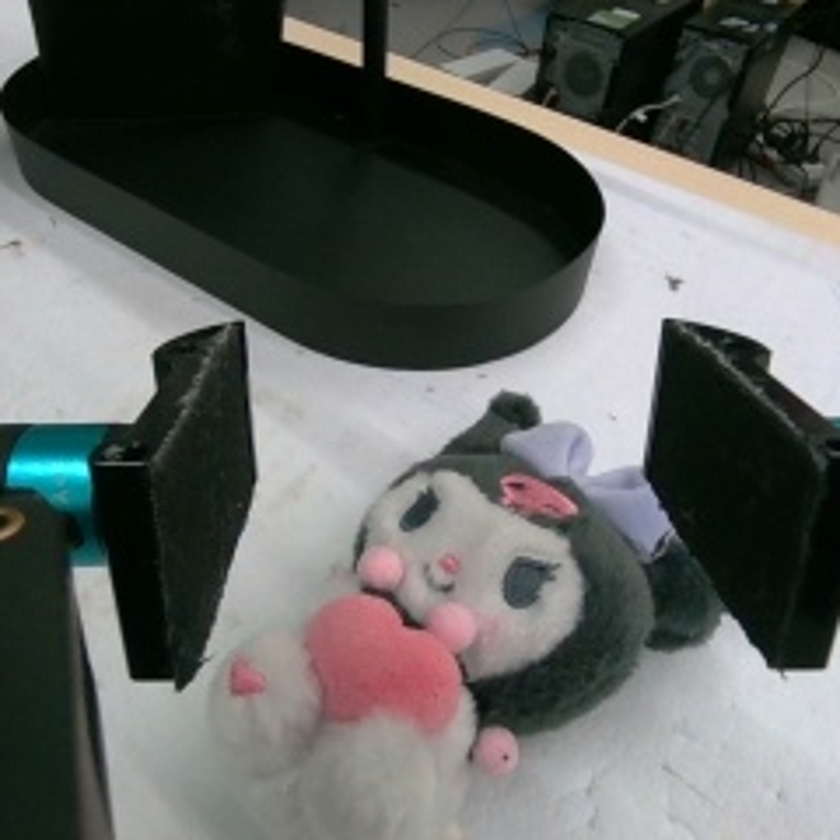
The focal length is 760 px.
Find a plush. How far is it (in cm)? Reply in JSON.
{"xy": [530, 568], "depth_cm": 15.7}
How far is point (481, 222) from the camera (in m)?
0.342
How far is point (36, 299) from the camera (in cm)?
29.2
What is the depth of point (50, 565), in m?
0.066
